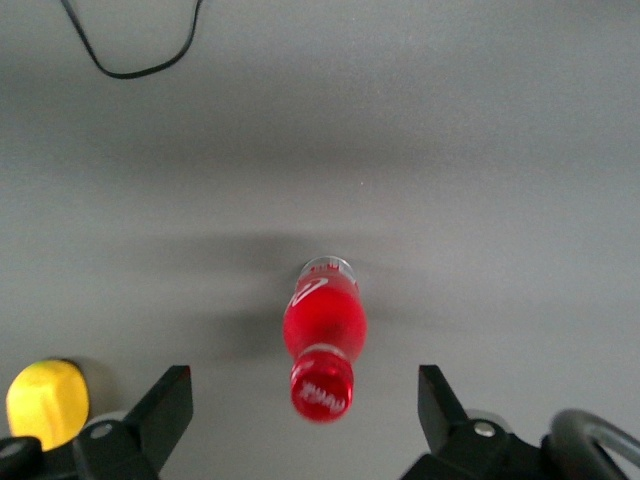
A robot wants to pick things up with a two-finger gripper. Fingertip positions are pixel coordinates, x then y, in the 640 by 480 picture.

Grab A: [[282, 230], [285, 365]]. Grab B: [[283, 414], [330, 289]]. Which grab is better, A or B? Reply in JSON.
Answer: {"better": "B", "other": "finger_hits_object"}

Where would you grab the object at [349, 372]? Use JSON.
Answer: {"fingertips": [[272, 357], [374, 361]]}

